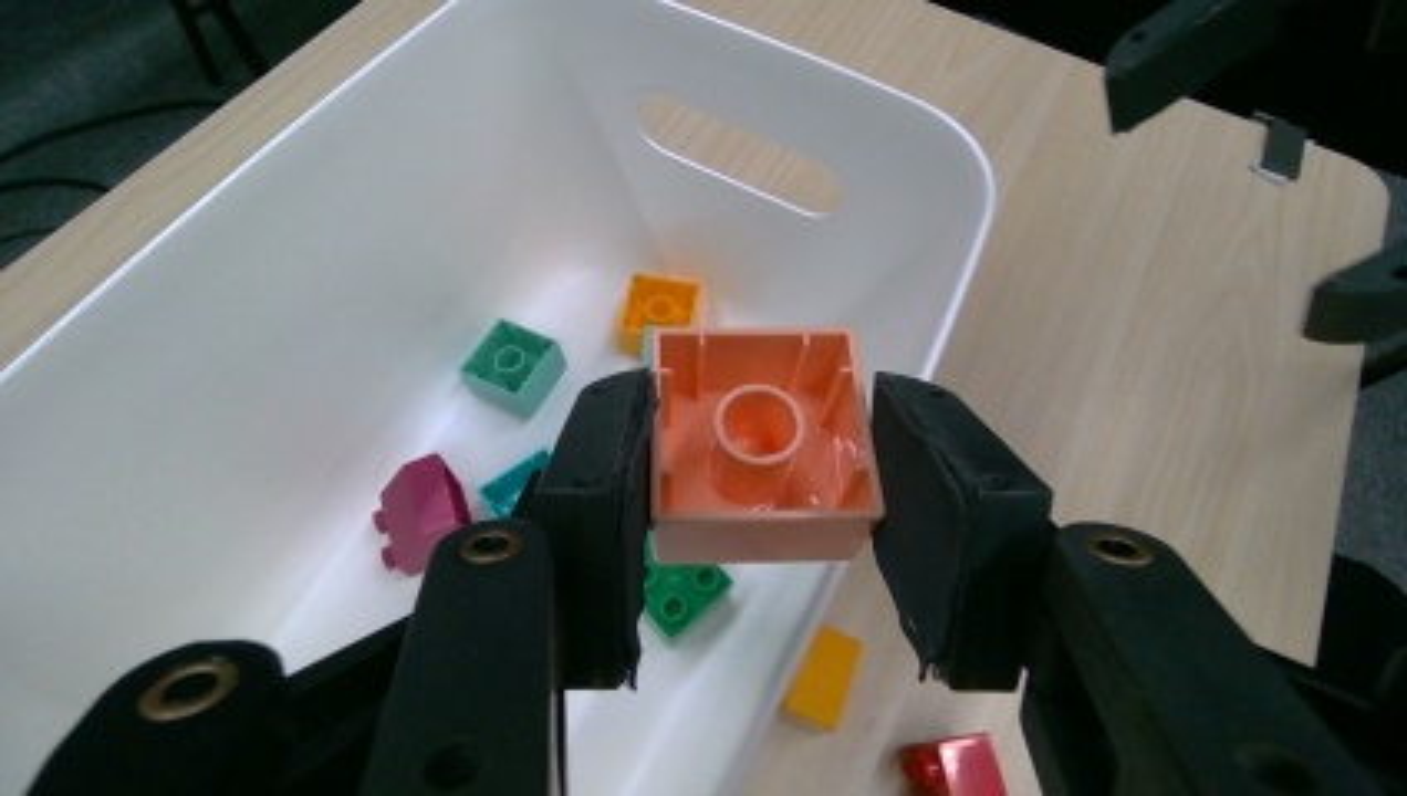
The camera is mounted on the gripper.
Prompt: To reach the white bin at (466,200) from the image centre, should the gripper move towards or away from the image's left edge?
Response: Towards.

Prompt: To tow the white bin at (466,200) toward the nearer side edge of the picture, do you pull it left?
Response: Yes.

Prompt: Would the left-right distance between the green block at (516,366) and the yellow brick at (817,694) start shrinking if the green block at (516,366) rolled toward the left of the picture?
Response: No.

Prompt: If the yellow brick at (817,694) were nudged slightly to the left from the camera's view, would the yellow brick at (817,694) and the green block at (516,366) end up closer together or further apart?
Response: Closer together.

